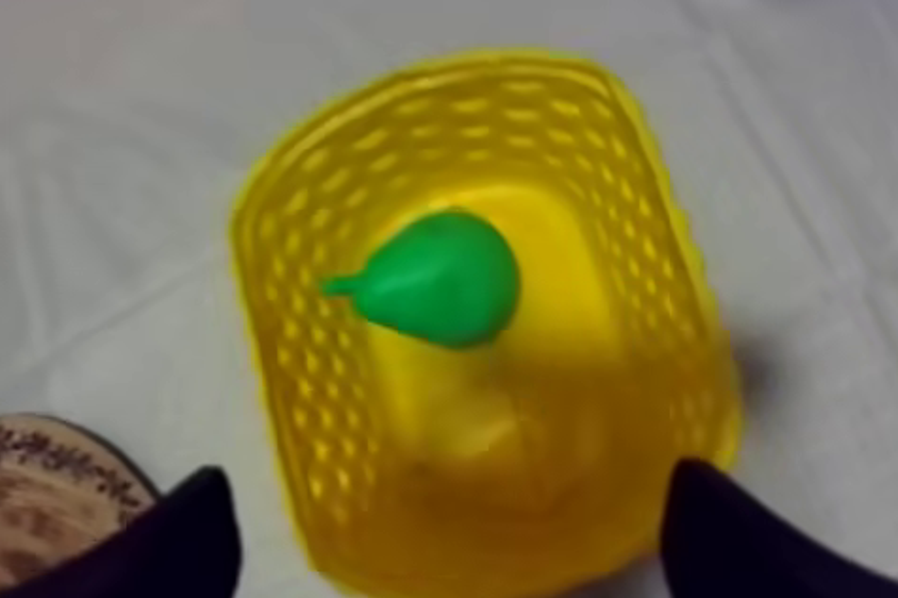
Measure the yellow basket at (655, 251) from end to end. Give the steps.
Actual size ≈ 17.9 cm
Edges: (263, 386), (704, 276)
Size in the image = √((704 − 263)² + (386 − 276)²) = 455 px
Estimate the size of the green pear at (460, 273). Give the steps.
Actual size ≈ 7.5 cm
Edges: (384, 325), (506, 243)
Size in the image = √((506 − 384)² + (325 − 243)²) = 147 px
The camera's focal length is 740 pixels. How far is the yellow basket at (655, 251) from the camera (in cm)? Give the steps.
Depth = focal length × actual size ÷ size in the image = 740 × 17.9 ÷ 455 = 29.1 cm
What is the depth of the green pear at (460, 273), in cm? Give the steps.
Depth = focal length × actual size ÷ size in the image = 740 × 7.5 ÷ 147 = 37.8 cm
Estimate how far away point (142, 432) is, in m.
0.403
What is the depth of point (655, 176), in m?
0.276
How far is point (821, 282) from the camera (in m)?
0.360
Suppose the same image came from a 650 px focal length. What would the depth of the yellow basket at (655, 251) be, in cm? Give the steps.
Depth = focal length × actual size ÷ size in the image = 650 × 17.9 ÷ 455 = 25.6 cm
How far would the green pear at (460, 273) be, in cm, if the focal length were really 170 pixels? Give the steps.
Depth = focal length × actual size ÷ size in the image = 170 × 7.5 ÷ 147 = 8.7 cm
